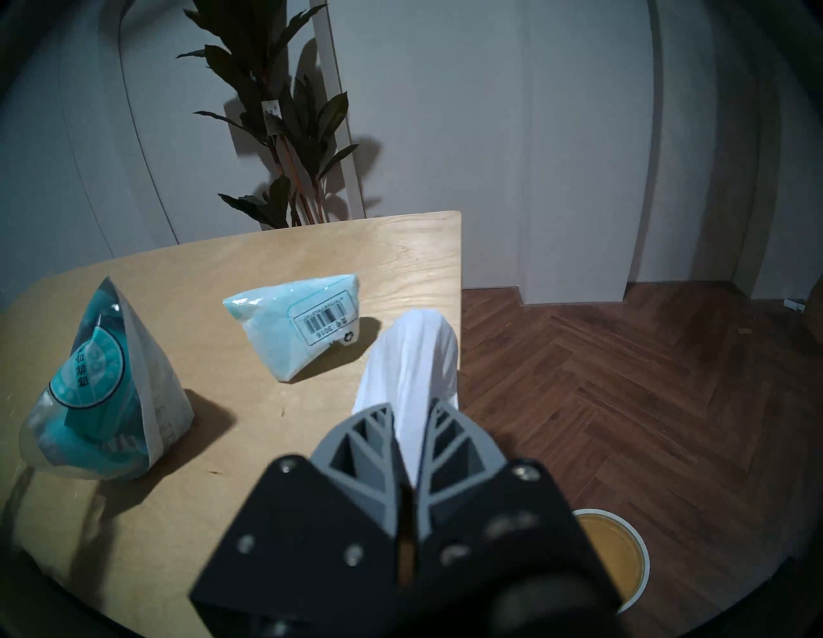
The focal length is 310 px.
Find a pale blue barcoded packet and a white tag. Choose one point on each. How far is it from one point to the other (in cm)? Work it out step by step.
Pale blue barcoded packet: at (293, 320), depth ≈ 18.0 cm
White tag: at (270, 107), depth ≈ 106.0 cm
Offset across the image ≈ 90.8 cm
Depth offset = 106.0 − 18.0 = 88.0 cm
Total distance = √(offset across the image² + depth offset²) = √(90.8² + 88.0²) = 126.4 cm
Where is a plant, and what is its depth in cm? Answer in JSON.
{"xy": [252, 67], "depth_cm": 95.4}
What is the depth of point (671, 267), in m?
1.499
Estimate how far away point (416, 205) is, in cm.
155.1
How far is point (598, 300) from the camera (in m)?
1.475
